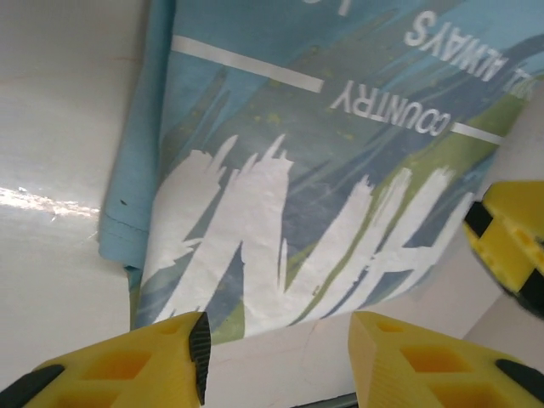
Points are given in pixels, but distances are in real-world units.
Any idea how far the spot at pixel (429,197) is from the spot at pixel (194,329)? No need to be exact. 16 cm
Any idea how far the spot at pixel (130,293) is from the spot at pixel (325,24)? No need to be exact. 15 cm
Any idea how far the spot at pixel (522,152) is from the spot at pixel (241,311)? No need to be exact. 31 cm
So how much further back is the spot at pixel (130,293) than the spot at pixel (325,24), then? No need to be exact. 5 cm
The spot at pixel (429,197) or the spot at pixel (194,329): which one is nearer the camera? The spot at pixel (194,329)
